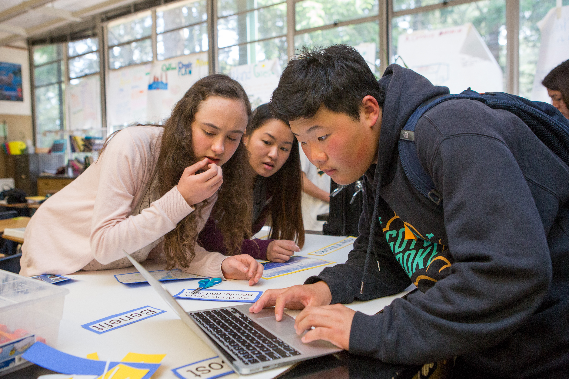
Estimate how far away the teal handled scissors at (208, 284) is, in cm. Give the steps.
Opposite edges: (192, 292), (221, 281)
True size parallel to the image plane: about 8.6 cm
Size in pixels = sqrt((221 - 192)^2 + (292 - 281)^2) = 31 px
Focal length: about 400 px
Distance from the camera = focal length * true size / size in pixels = 400 * 8.6 / 31 = 111.0 cm
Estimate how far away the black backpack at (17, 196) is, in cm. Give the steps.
Opposite edges: (5, 196), (26, 196)
True size parallel to the image plane: about 22.5 cm
Size in pixels = 26 - 5 = 21 px
Distance from the camera = focal length * true size / size in pixels = 400 * 22.5 / 21 = 428.6 cm
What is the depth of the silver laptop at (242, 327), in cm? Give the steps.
Opposite edges: (139, 272), (337, 346)
True size parallel to the image plane: about 36.5 cm
Size in pixels = sqrt((337 - 139)^2 + (346 - 272)^2) = 211 px
Distance from the camera = focal length * true size / size in pixels = 400 * 36.5 / 211 = 69.2 cm
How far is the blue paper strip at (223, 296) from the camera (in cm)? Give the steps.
Opposite edges: (178, 293), (259, 297)
True size parallel to the image plane: about 20.3 cm
Size in pixels = sqrt((259 - 178)^2 + (297 - 293)^2) = 81 px
Distance from the camera = focal length * true size / size in pixels = 400 * 20.3 / 81 = 100.2 cm
